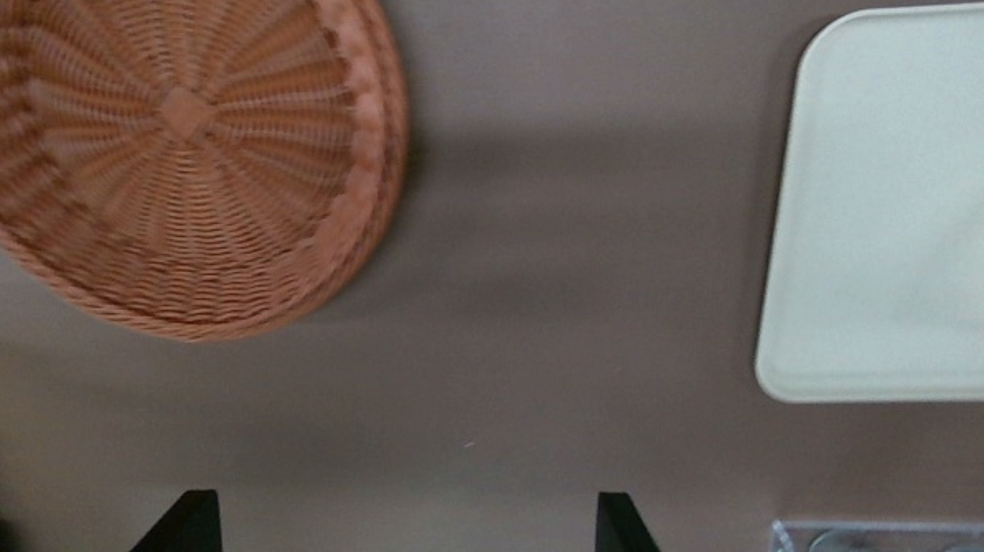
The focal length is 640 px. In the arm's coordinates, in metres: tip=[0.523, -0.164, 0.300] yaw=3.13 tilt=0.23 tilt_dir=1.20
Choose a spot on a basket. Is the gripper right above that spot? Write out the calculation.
Basket: pixel (162, 109)
Where the gripper would land: (476, 209)
Gap right in the picture ≈ -0.207 m
Gap up in the picture ≈ 0.071 m
Picture right, in the arm's axes = (cos(yaw), sin(yaw)) = (cos(3.13), sin(3.13)) = (-1.000, 0.012)
Picture up, in the arm's axes = (-sin(yaw), cos(yaw)) = (-0.012, -1.000)
Move = gap right × picture right + gap up × picture up = -0.207 × (-1.000, 0.012) + 0.071 × (-0.012, -1.000) = (0.206, -0.073) m
New position = tip + move = (0.523, -0.164) + (0.206, -0.073) = (0.729, -0.237) m
Distance to move = √(0.206² + (-0.073)²) = 0.219 m
Lined up (within 0.02 m)? 0.219 ≥ 0.02, so no
